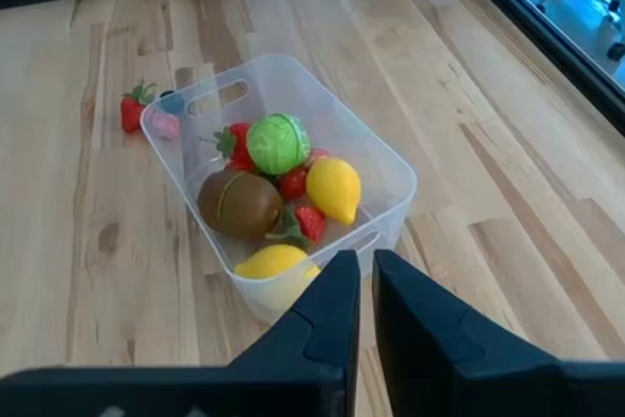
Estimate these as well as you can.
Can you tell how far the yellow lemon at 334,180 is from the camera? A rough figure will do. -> 13 inches.
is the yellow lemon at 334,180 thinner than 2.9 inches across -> Yes.
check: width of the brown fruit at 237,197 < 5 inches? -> Yes.
